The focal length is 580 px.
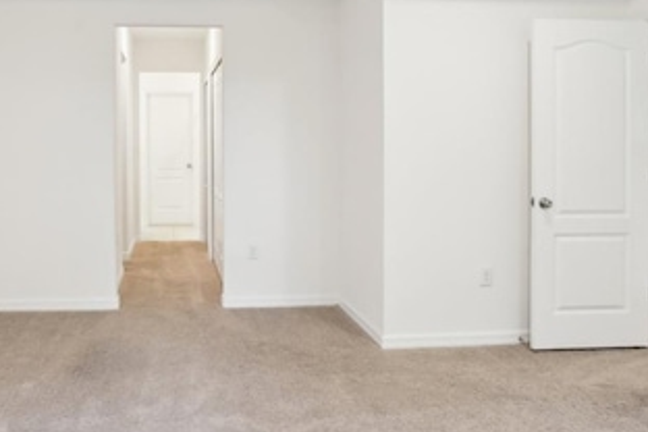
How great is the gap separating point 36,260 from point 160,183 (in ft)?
13.9

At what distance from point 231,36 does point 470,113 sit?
182 cm

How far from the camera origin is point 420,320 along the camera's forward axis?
12.6ft

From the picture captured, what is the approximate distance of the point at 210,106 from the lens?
6092 millimetres

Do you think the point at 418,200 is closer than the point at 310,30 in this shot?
Yes

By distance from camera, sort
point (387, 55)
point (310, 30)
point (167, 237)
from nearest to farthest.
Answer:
point (387, 55)
point (310, 30)
point (167, 237)

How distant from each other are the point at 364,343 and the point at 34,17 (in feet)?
10.8

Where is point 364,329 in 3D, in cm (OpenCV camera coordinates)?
(24, 75, 409)

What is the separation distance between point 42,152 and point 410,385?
9.84 feet

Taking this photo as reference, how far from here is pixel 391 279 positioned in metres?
3.77

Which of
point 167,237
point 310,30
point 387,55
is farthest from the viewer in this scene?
point 167,237

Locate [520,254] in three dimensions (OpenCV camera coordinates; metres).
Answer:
(1.20, 0.22, 3.97)

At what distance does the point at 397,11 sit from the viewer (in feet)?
11.7

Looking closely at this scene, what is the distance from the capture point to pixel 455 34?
12.1 feet

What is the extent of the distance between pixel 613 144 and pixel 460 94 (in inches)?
38.1

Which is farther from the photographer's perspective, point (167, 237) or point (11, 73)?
point (167, 237)

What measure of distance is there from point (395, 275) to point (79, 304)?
2.34 metres

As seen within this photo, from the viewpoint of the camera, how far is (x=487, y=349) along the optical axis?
3863mm

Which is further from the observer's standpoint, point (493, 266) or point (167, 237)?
point (167, 237)

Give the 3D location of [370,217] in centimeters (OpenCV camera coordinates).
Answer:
(28, -1, 396)

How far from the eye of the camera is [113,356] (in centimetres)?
337

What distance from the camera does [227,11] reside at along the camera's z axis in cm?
424

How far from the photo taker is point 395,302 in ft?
12.4
